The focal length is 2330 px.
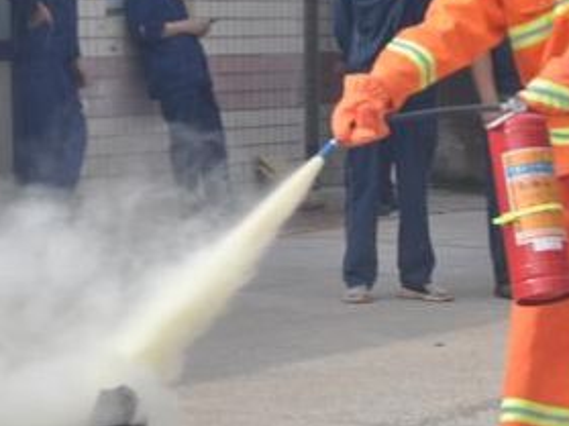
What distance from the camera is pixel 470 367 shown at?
388 inches

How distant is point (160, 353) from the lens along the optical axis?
597cm

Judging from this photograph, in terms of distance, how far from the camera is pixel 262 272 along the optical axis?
1289 cm

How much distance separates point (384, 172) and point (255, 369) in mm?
2697

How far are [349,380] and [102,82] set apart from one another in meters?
6.14

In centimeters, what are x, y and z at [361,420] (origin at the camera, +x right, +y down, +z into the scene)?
(28, 77, 862)

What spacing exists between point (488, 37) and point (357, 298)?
16.9 feet

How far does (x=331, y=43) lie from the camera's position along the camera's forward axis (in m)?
17.8

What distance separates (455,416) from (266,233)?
2.86 m

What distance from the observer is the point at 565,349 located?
21.5 feet

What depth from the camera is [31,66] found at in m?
13.9

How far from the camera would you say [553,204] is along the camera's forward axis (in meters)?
6.34

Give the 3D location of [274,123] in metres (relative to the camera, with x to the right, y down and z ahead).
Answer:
(-0.07, -0.65, 16.99)

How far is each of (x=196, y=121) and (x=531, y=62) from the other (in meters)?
8.66

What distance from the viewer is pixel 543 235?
6281 mm

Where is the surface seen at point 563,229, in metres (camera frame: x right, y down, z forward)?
(0.76, 0.04, 6.38)

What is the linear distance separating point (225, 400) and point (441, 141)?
9730 millimetres

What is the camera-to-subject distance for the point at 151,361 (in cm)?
595
